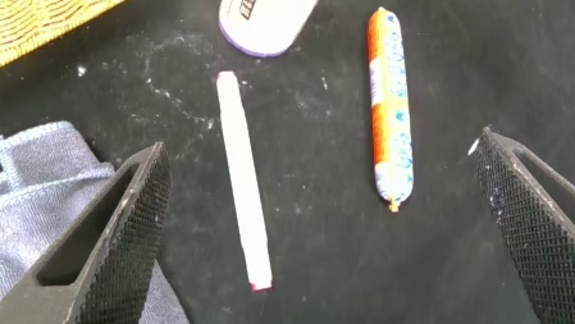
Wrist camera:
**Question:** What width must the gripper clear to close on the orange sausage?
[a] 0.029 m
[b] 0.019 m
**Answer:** a

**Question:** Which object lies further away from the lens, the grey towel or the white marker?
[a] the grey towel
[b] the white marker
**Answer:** b

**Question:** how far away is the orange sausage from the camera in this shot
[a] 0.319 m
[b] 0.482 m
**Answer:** a

